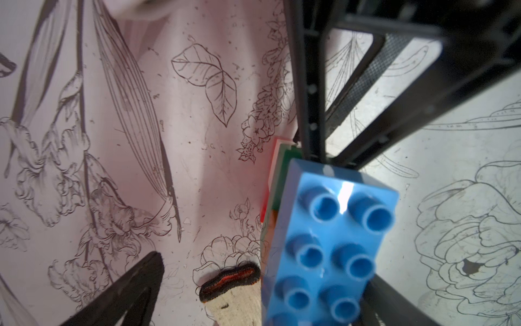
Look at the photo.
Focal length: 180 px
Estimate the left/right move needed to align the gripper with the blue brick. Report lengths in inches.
1 inch right
